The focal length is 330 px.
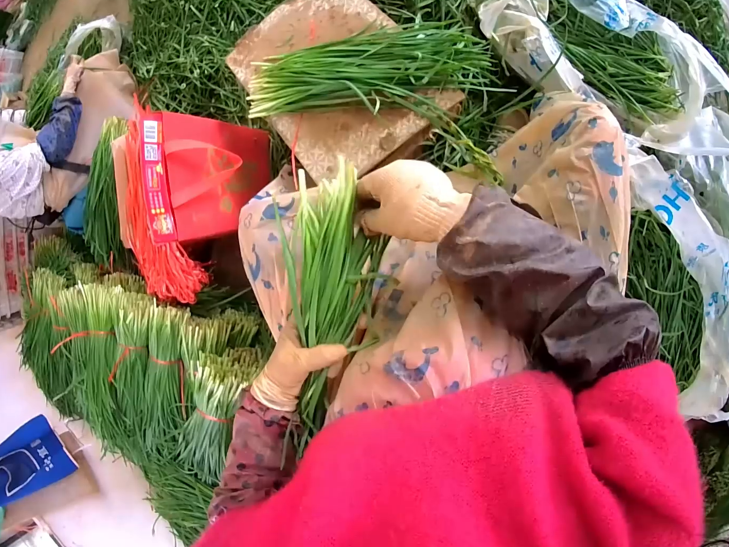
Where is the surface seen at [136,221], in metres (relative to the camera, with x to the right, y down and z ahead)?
(-0.468, -0.106, 0.544)

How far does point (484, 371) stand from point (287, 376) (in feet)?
0.696

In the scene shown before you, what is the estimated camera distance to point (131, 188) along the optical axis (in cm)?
53.4

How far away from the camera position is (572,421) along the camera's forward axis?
0.590 ft

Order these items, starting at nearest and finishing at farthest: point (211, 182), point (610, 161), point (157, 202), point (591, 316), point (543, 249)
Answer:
point (591, 316), point (543, 249), point (610, 161), point (157, 202), point (211, 182)

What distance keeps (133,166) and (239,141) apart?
11.98 inches

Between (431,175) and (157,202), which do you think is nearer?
(431,175)

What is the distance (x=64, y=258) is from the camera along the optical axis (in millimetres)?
881

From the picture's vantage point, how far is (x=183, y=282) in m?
0.566

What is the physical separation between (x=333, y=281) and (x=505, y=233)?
0.185 metres

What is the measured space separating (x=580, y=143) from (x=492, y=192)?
0.505 feet

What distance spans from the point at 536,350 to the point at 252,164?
77.2 centimetres

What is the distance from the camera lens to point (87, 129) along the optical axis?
70.0cm

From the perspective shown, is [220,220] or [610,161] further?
[220,220]

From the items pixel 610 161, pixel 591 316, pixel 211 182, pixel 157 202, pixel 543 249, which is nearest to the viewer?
pixel 591 316

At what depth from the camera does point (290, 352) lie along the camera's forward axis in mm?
353

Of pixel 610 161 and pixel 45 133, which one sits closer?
pixel 610 161

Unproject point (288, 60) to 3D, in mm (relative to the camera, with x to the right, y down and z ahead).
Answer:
(-138, -414, 520)

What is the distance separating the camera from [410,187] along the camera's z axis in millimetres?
302

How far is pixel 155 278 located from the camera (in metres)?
0.557

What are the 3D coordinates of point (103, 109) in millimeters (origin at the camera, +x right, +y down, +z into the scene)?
(-884, -567, 738)

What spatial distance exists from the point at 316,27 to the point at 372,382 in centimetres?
63.8

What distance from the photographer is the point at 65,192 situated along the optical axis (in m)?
0.730
